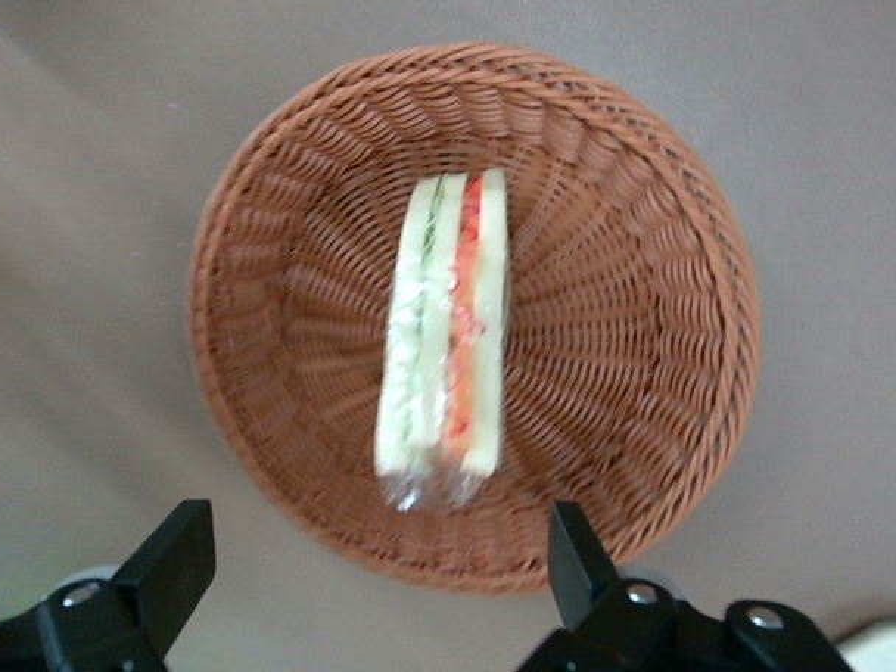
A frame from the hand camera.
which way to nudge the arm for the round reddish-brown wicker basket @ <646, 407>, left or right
Right.
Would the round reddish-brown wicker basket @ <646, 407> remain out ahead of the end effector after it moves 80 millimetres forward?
Yes.
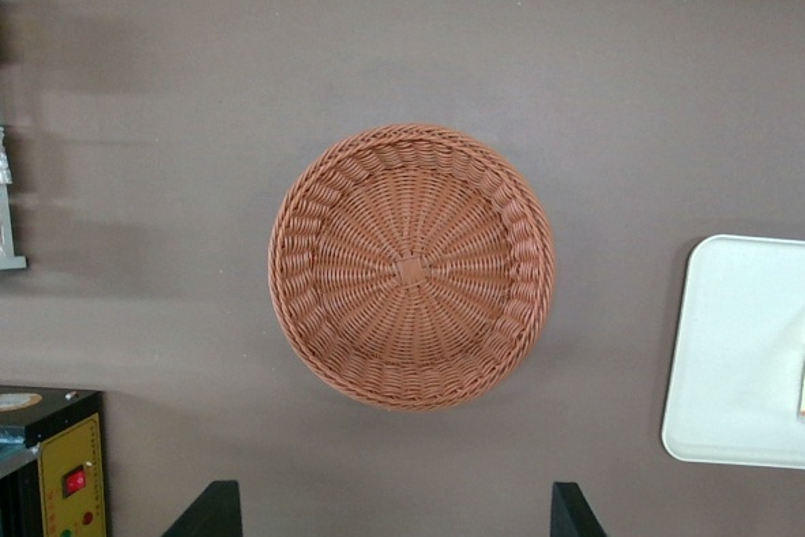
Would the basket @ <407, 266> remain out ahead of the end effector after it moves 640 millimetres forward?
No.
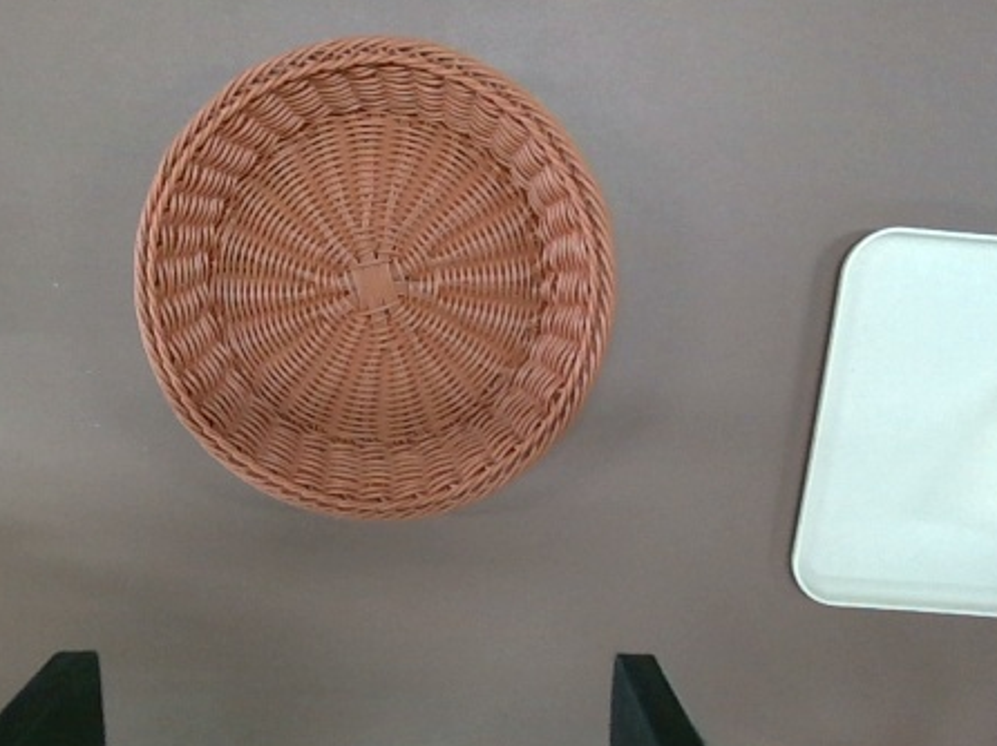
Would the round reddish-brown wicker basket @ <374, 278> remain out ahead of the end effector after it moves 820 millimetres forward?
No.
